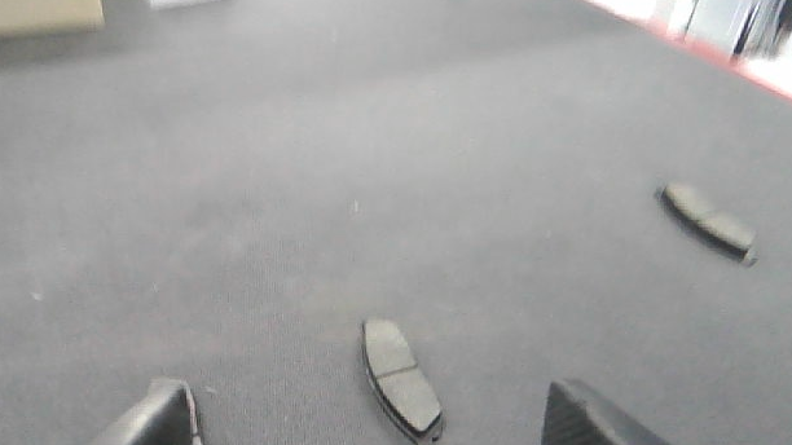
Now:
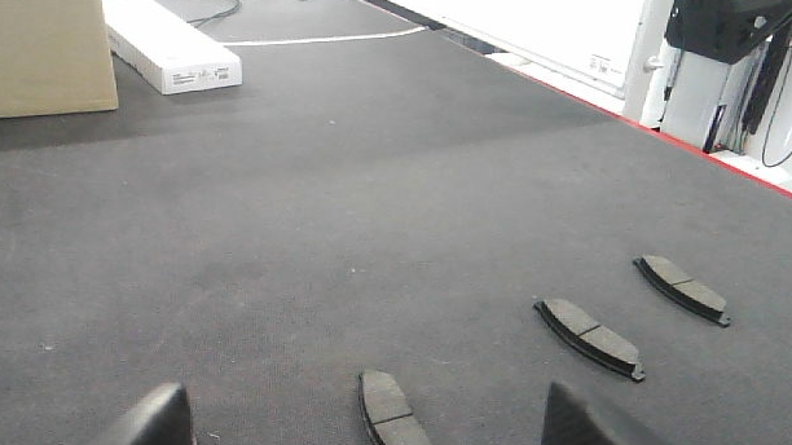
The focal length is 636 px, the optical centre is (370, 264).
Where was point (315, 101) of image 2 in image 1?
[315, 11]
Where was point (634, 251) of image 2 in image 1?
[657, 179]
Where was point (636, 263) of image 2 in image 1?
[658, 192]
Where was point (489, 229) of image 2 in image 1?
[502, 157]
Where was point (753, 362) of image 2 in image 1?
[778, 303]
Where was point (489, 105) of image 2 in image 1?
[505, 12]
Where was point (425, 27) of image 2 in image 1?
out of view
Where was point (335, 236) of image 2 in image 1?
[337, 167]
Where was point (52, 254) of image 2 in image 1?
[39, 191]
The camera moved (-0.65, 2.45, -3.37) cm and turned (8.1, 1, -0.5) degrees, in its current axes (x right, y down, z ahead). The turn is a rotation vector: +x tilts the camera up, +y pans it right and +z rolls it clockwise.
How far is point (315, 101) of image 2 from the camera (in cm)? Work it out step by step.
Same point in image 1: (315, 11)
Lens distortion: small
Corrected for the turn = (315, 11) rotated by (-8.1, -1, 0.5) degrees = (308, 109)
Parallax in y = 109 - 101 = 8 px, too small to triangulate
Depth by eye ≈ 106.4 cm
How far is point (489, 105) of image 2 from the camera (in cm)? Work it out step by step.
Same point in image 1: (505, 12)
Lens distortion: small
Corrected for the turn = (505, 12) rotated by (-8.1, -1, 0.5) degrees = (490, 113)
Parallax in y = 113 - 105 = 8 px, too small to triangulate
Depth by eye ≈ 109.3 cm
